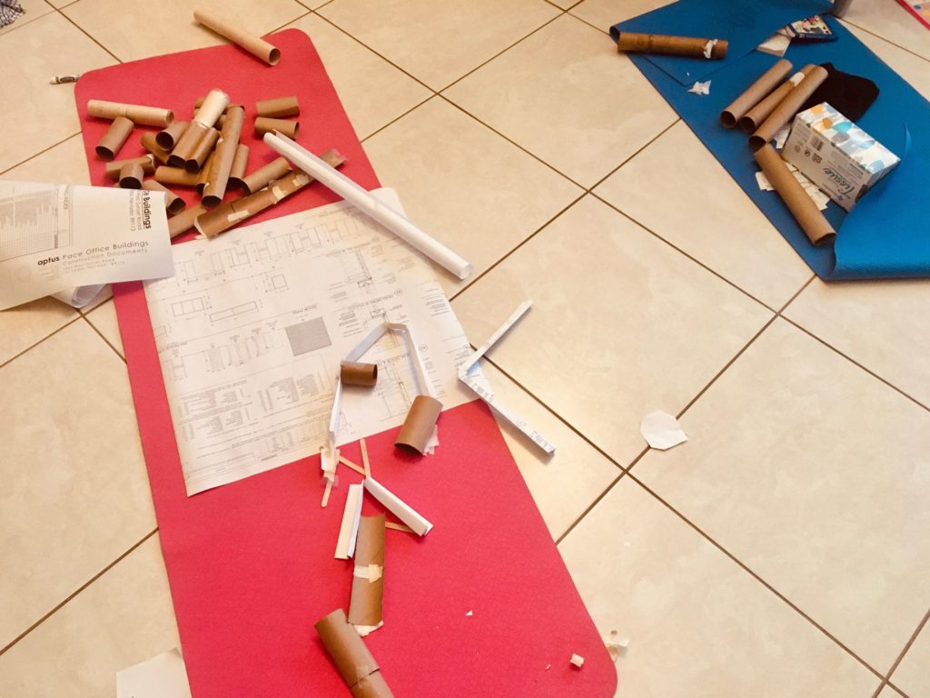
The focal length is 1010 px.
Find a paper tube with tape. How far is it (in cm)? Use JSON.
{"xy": [369, 576], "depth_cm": 171.1}
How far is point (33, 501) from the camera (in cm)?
180.7
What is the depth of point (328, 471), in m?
1.818
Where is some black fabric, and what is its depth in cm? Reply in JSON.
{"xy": [845, 93], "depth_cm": 230.6}
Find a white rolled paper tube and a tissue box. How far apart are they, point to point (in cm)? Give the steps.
White rolled paper tube: pixel (369, 204), depth ≈ 210.2 cm
Tissue box: pixel (836, 154), depth ≈ 209.9 cm
Difference across the image ≈ 97.4 cm
Depth difference = 210.2 - 209.9 = 0.3 cm
Total distance = √(difference across the image² + depth difference²) = √(97.4² + 0.3²) = 97.4 cm
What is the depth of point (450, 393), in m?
1.913
